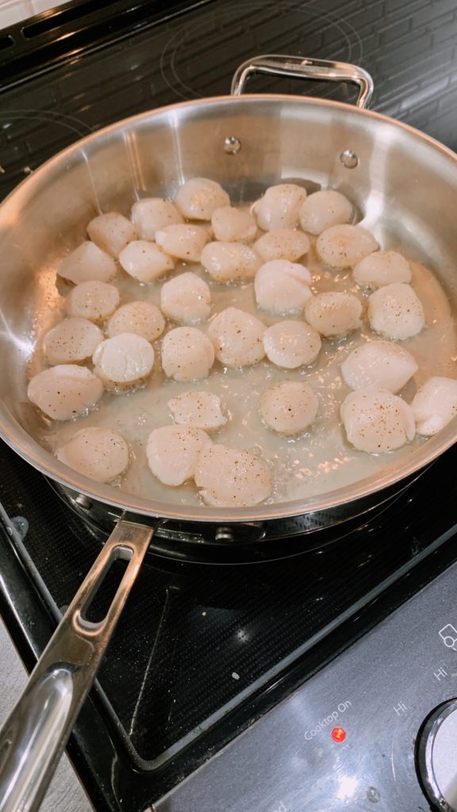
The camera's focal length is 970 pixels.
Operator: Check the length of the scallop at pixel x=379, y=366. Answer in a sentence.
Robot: A ruler laid along the scallop at pixel x=379, y=366 would read about 4.9 cm.
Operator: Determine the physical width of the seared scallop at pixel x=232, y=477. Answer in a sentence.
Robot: The width of the seared scallop at pixel x=232, y=477 is 4.7 cm.
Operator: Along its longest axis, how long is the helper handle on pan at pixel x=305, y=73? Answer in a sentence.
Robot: The estimated length of the helper handle on pan at pixel x=305, y=73 is 9.5 cm.
